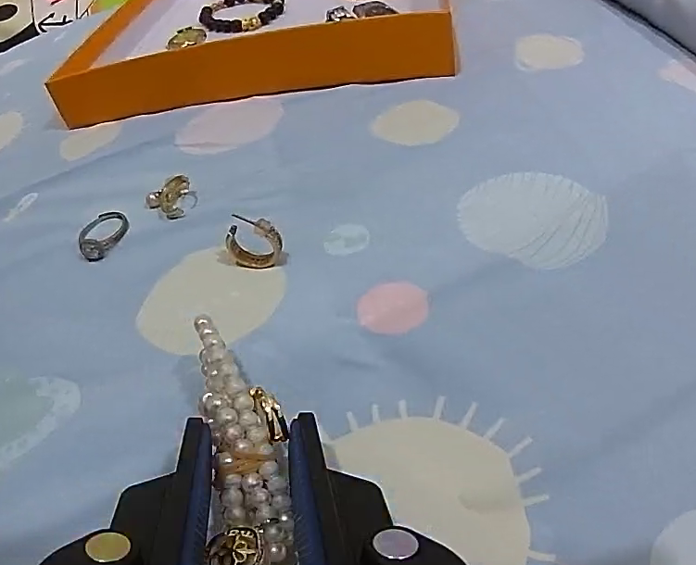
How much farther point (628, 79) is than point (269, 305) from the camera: 0.055 metres.
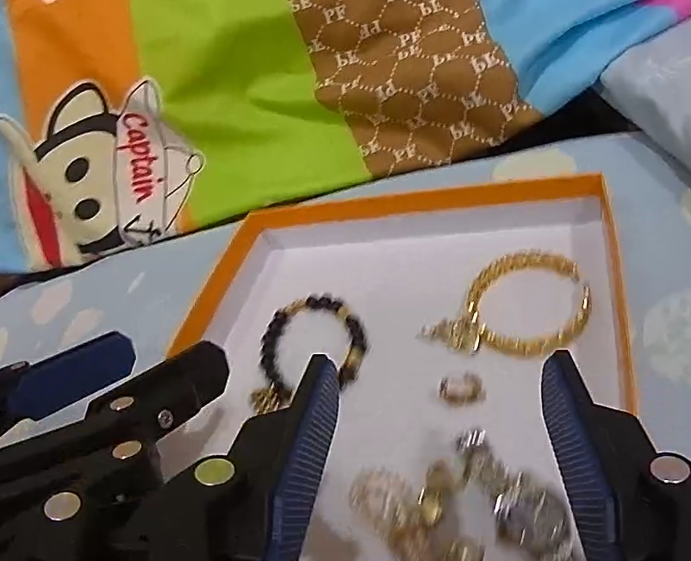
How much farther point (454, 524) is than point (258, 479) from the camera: 0.090 metres.
